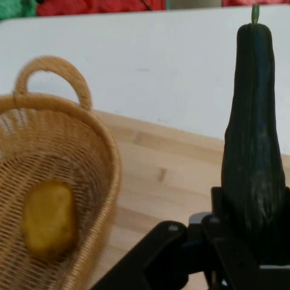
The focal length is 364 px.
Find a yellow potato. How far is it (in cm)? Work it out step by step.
Location: (47, 221)
Opposite edges: (49, 180), (49, 261)
Span in the image = 261 - 180 = 81 px
Physical span ≈ 8.7 cm
Depth = focal length * physical span / span in the image = 364 * 8.7 / 81 = 39.1 cm
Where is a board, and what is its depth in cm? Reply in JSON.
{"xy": [171, 181], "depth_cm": 47.8}
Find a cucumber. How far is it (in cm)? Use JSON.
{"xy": [254, 150], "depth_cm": 16.7}
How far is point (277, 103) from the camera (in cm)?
57.0
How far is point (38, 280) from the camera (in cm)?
39.9
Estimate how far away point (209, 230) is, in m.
0.130
